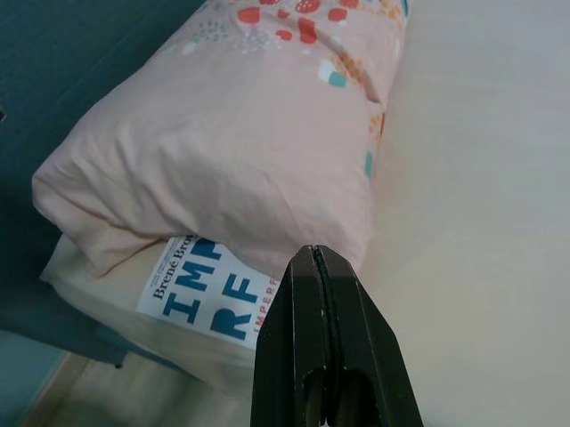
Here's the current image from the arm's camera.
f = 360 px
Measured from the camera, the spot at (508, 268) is 378 mm away.
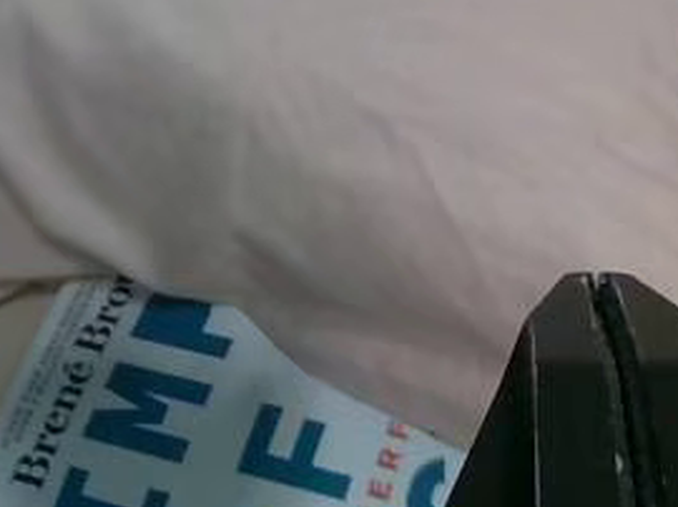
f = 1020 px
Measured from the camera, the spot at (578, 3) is 310 mm away.
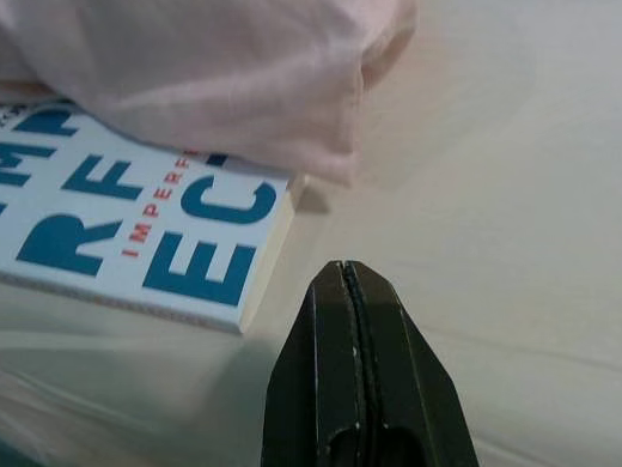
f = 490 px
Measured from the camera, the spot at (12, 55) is 225 mm away.
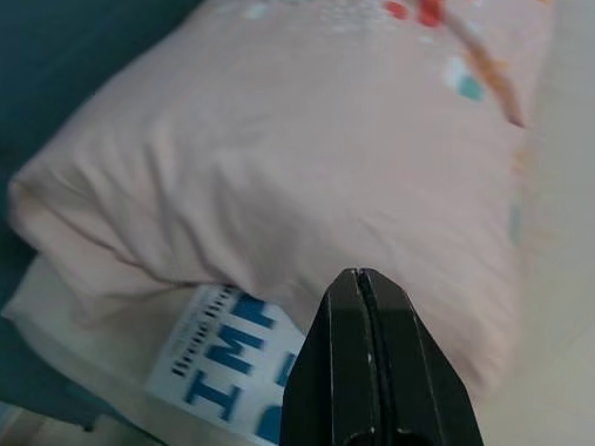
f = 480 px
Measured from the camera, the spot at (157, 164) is 325 mm away.
